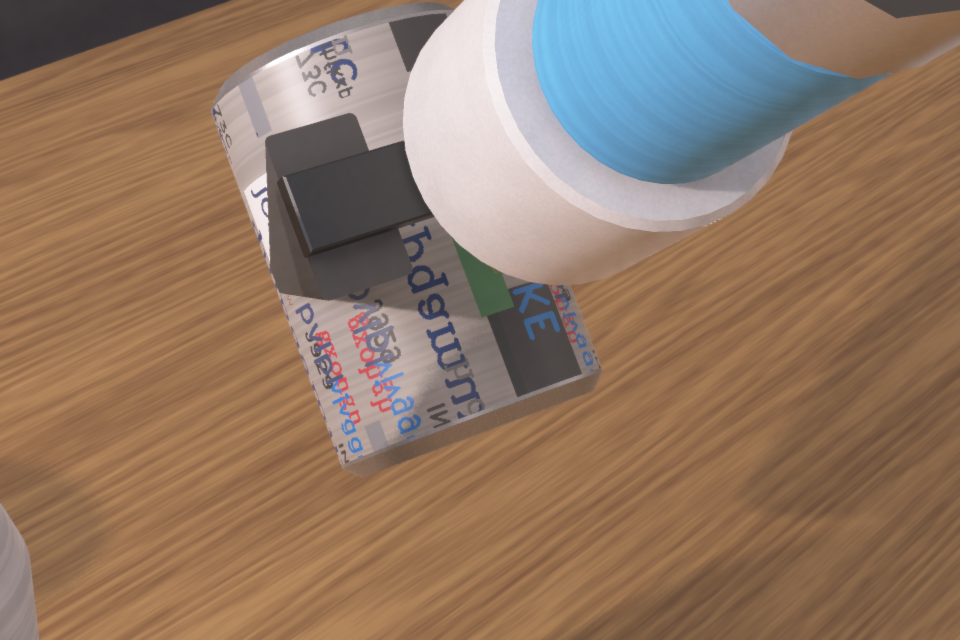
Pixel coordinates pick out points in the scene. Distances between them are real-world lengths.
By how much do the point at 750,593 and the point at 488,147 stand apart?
27.9 centimetres

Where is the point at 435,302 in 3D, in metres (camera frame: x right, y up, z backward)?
(-0.011, 0.004, -0.455)

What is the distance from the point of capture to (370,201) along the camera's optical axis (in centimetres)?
38.4

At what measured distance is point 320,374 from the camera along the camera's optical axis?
0.474 m

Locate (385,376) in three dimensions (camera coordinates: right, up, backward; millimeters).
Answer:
(-24, -14, -458)

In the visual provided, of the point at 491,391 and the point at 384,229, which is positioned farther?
the point at 491,391

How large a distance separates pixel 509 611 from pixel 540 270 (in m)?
0.218

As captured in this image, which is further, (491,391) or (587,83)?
(491,391)

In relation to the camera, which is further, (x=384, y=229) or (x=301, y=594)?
(x=301, y=594)

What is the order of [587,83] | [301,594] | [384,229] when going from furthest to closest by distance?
1. [301,594]
2. [384,229]
3. [587,83]

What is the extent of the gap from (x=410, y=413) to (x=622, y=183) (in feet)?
0.422

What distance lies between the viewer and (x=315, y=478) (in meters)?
0.632

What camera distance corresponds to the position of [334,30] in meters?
0.461

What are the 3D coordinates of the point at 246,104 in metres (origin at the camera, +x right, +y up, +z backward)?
(-0.060, 0.055, -0.469)

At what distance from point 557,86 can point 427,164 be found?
0.051m

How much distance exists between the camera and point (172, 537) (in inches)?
23.66

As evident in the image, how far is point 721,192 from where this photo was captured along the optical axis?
35.3 centimetres

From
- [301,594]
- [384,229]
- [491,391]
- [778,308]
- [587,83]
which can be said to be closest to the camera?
[587,83]

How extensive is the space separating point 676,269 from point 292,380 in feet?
0.585

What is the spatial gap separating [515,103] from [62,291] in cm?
43.0

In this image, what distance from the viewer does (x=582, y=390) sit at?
0.473 meters

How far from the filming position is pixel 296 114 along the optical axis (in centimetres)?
46.1

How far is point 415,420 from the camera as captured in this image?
0.456 meters
